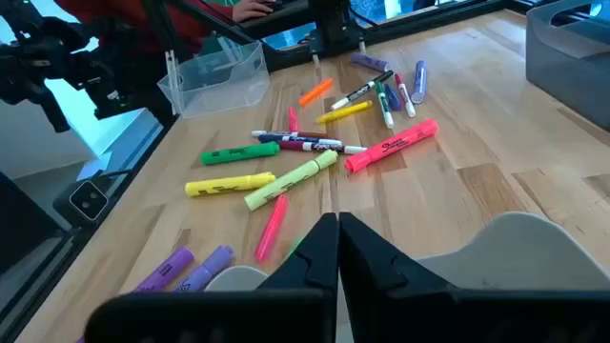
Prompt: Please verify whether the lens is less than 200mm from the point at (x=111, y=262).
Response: no

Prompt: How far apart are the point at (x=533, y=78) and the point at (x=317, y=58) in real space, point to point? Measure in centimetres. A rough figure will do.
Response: 42cm

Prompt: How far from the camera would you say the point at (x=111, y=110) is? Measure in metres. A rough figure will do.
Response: 0.80m

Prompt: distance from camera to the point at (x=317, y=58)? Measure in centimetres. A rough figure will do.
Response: 69cm

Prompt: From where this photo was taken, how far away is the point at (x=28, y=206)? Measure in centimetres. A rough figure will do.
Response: 200cm

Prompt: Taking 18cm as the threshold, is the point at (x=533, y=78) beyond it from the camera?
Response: yes

